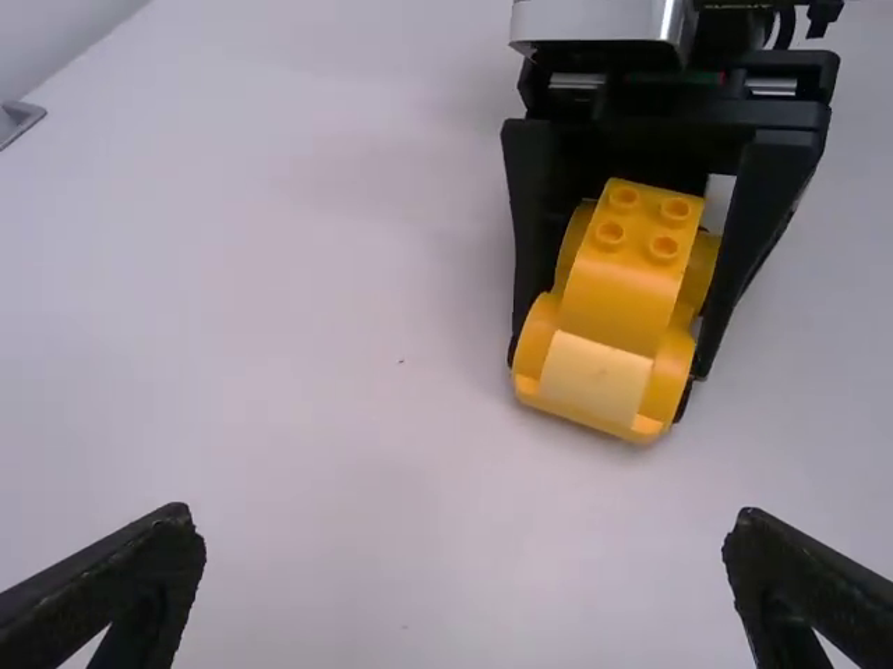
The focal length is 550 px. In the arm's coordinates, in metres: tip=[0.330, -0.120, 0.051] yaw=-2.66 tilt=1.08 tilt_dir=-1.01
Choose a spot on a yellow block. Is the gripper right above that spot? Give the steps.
Yellow block: at (606, 347)
Spot straight below the gripper: (503, 615)
Error right in the picture ~ 0.039 m
Error up in the picture ~ 0.071 m
Picture right, in the arm's axes = (cos(yaw), sin(yaw)) = (cos(-2.66), sin(-2.66)) = (-0.886, -0.463)
Picture up, in the arm's axes = (-sin(yaw), cos(yaw)) = (0.463, -0.886)
Move = error right * picture right + error up * picture up = 0.039 * (-0.886, -0.463) + 0.071 * (0.463, -0.886) = (-0.002, -0.081) m
Target = tip + move = (0.330, -0.120) + (-0.002, -0.081) = (0.328, -0.201) m
Distance to move = sqrt((-0.002)**2 + (-0.081)**2) = 0.081 m
Lined up (within 0.02 m)? 0.081 >= 0.02, so no
